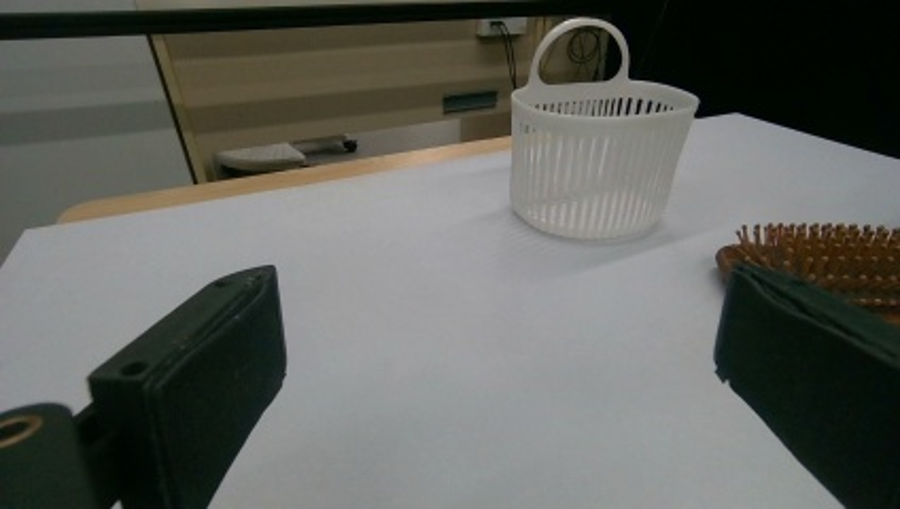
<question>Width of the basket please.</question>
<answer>12.4 centimetres</answer>
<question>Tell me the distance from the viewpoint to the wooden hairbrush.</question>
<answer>25.9 centimetres</answer>
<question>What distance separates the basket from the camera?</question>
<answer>29.1 centimetres</answer>
